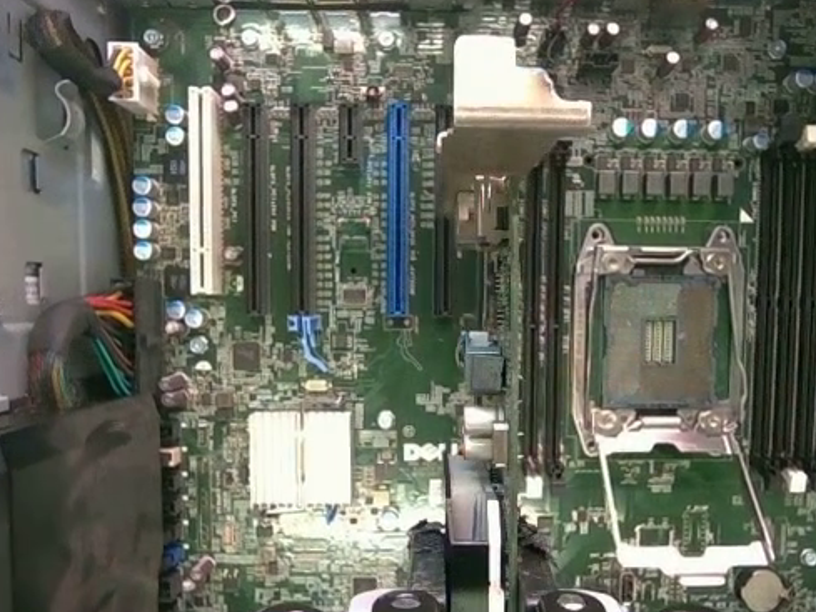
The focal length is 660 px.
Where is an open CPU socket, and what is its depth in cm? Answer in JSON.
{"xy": [661, 342], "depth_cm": 29.1}
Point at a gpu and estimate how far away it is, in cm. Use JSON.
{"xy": [474, 524], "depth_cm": 13.7}
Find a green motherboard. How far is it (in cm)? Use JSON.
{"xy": [326, 359], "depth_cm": 29.0}
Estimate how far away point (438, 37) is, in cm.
28.2
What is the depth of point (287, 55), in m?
0.281
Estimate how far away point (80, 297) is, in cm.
24.0
